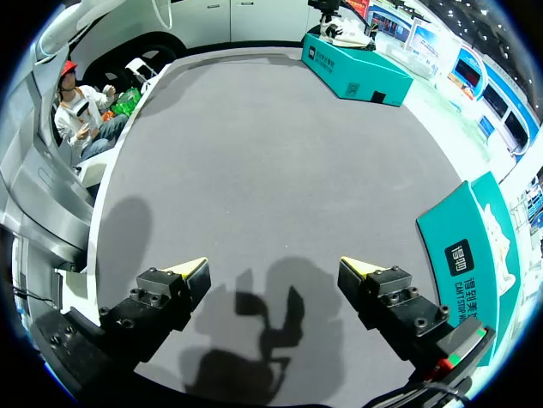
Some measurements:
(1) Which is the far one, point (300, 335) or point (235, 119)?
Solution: point (235, 119)
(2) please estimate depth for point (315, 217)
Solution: approximately 10.7 inches
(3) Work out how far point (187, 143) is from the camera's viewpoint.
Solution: approximately 13.2 inches
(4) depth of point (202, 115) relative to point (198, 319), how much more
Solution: approximately 7.3 inches
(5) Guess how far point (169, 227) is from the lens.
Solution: approximately 9.9 inches
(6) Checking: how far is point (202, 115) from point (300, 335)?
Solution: approximately 18.7 inches
